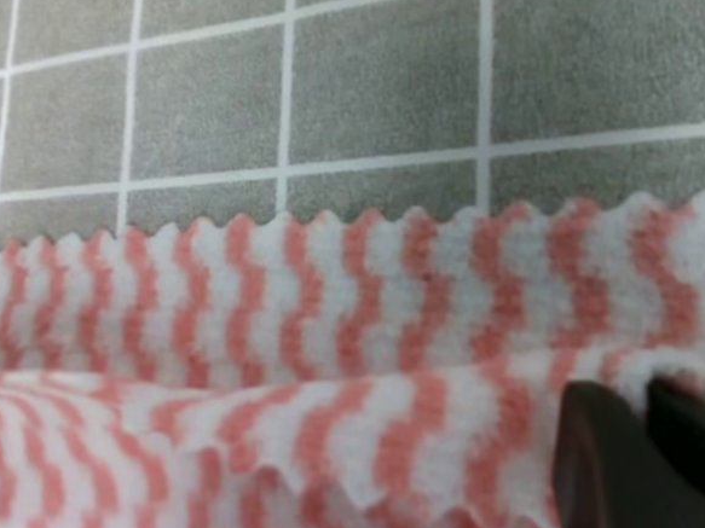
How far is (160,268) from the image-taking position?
0.180 m

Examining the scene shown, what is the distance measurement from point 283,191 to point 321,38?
0.037m

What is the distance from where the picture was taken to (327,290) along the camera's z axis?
0.161 metres

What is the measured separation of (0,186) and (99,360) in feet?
0.217

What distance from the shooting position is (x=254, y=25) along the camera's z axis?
181mm

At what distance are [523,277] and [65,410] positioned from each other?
0.359 feet

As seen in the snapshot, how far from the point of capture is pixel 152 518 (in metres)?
0.162

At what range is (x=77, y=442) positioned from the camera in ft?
0.555

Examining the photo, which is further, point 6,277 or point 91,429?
point 6,277

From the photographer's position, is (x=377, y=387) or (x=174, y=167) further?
(x=174, y=167)

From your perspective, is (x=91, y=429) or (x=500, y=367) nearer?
(x=500, y=367)

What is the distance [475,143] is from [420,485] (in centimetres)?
6.9

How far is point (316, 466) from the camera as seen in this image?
0.141 metres

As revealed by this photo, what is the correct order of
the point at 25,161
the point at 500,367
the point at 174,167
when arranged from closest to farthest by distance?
the point at 500,367, the point at 174,167, the point at 25,161

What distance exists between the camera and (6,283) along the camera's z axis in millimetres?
201

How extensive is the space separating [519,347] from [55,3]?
165 mm

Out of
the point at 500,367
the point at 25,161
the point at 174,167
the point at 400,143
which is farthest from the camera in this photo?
the point at 25,161

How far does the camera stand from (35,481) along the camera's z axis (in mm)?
175

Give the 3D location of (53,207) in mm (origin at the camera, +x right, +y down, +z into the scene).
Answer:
(-82, -16, 201)

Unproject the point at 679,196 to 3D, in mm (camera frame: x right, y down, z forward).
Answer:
(58, -12, 135)

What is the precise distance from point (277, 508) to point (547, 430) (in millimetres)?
57

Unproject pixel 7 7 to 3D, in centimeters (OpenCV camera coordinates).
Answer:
(-10.4, -7.7, 22.2)

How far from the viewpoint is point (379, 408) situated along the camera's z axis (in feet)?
0.464
